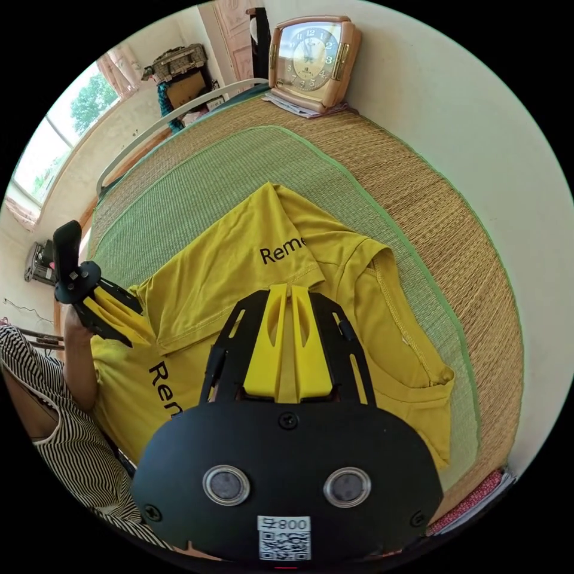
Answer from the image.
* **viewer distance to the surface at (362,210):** 26.9 centimetres.
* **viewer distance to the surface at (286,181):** 29.6 centimetres.
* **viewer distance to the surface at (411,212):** 25.9 centimetres.
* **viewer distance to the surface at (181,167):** 35.6 centimetres.
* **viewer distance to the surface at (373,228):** 26.2 centimetres.
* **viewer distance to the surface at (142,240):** 31.7 centimetres.
